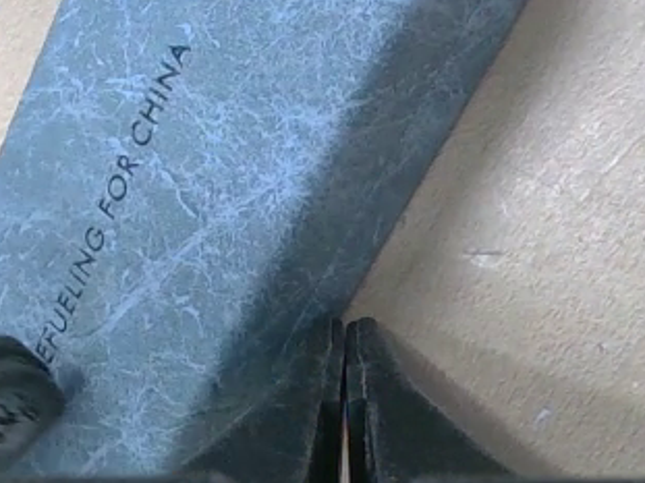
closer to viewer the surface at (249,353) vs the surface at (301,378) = surface at (301,378)
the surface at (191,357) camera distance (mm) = 131
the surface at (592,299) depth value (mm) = 131
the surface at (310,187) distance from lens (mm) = 121
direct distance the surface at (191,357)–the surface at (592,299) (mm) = 66
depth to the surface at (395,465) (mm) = 82
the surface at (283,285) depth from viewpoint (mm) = 129
